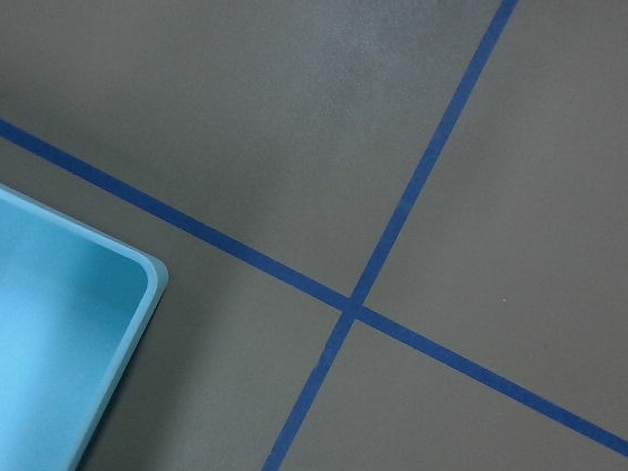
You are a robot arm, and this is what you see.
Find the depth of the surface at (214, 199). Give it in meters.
0.341 meters.
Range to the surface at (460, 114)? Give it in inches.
14.2 inches.
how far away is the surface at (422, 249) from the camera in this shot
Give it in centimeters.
35.6 centimeters.
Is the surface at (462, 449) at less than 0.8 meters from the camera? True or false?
True.
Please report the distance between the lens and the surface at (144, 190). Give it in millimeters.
336 millimeters.
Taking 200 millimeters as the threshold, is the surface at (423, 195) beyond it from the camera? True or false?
True.
